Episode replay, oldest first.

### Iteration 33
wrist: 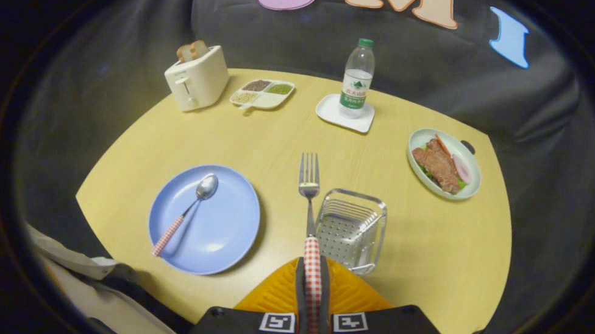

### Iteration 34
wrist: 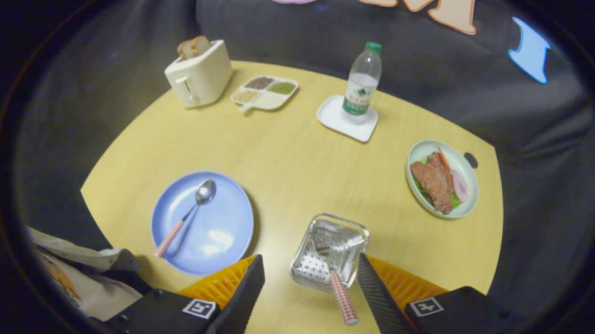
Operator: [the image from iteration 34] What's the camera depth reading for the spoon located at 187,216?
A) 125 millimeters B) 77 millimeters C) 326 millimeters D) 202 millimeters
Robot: C
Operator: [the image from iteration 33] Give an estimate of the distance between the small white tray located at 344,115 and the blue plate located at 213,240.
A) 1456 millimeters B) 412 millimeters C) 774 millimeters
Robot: B
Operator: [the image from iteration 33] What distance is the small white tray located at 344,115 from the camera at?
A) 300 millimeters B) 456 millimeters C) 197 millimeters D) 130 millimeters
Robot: B
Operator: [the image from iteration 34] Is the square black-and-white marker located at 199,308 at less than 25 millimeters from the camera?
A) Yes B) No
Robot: B
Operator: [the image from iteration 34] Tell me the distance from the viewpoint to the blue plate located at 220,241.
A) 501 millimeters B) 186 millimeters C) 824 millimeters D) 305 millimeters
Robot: D
